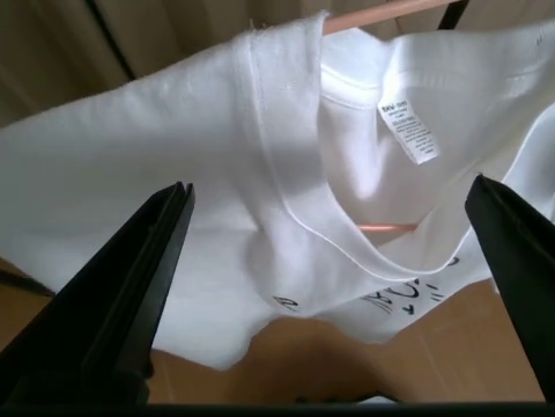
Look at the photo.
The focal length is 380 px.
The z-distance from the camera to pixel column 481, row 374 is 47.6 in.
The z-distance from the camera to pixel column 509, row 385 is 46.9 in.
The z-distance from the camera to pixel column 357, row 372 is 48.3 in.
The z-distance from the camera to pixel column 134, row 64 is 31.4 in.
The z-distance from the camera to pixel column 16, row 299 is 54.0 in.
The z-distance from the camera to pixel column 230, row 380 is 48.4 in.
